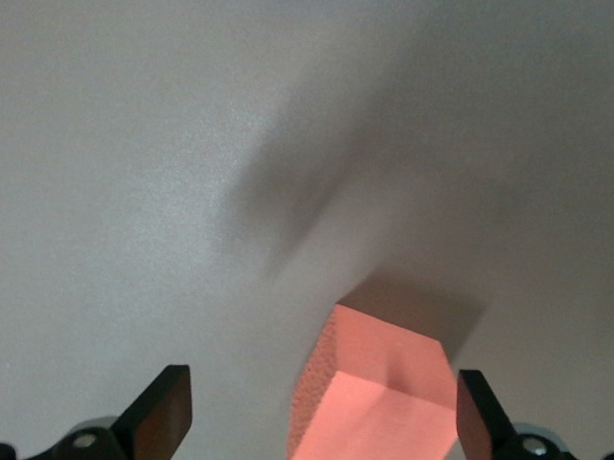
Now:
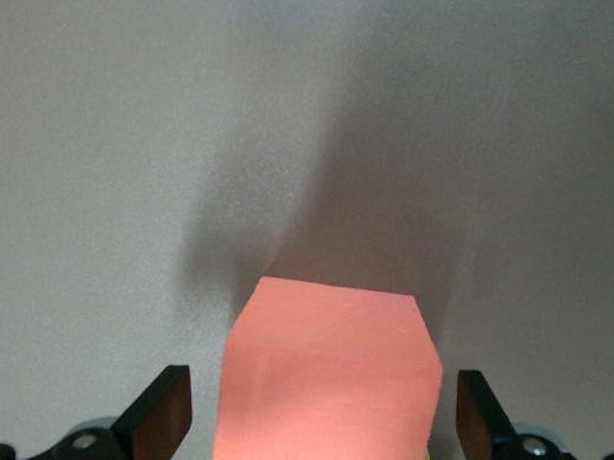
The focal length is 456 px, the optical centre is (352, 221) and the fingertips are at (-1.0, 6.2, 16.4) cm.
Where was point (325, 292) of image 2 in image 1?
[379, 326]
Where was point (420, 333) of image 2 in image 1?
[444, 372]
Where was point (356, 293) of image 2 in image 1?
[400, 330]
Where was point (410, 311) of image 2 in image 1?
[438, 353]
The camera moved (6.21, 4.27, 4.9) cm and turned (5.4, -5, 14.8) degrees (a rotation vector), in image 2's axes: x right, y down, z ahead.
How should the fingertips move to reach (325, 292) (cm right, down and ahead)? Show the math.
Same point in image 1: (379, 326)
Lens distortion: small
Without the rotation = (379, 326) rotated by (-5.4, 5, -14.8) degrees = (453, 357)
Parallax in x = 453 - 325 = 128 px
Pixels from centre = 453 - 352 = 101 px
Depth = (focal length * move right - pixels from centre * move ahead) / parallax = (456 * 6.21 - 101 * 4.9) / 128 = (2831.76 - 494.9) / 128 = 2336.86 / 128 = 18.3 cm
Right of the camera = (x - centre x) * depth / focal length = (325 - 352) * 18.3 / 456 = -1.1 cm
Down from the camera = (y - centre y) * depth / focal length = (292 - 221) * 18.3 / 456 = 2.8 cm
Offset = (right, down, depth) - fingertips = (-1.1, 2.8, 18.3) - (-1.0, 6.2, 16.4) = (-0.1, -3.4, 1.9) cm
Between the fingers? no
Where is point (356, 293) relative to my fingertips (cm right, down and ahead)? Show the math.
Same point in image 1: (400, 330)
Lens distortion: small
Without the rotation = (400, 330) rotated by (-5.4, 5, -14.8) degrees = (475, 356)
Parallax in x = 475 - 356 = 119 px
Pixels from centre = 475 - 352 = 123 px
Depth = (focal length * move right - pixels from centre * move ahead) / parallax = (456 * 6.21 - 123 * 4.9) / 119 = (2831.76 - 602.7) / 119 = 2229.06 / 119 = 18.7 cm
Right of the camera = (x - centre x) * depth / focal length = (356 - 352) * 18.7 / 456 = 0.2 cm
Down from the camera = (y - centre y) * depth / focal length = (293 - 221) * 18.7 / 456 = 3.0 cm
Offset = (right, down, depth) - fingertips = (0.2, 3.0, 18.7) - (-1.0, 6.2, 16.4) = (1.2, -3.2, 2.3) cm
Between the fingers? no
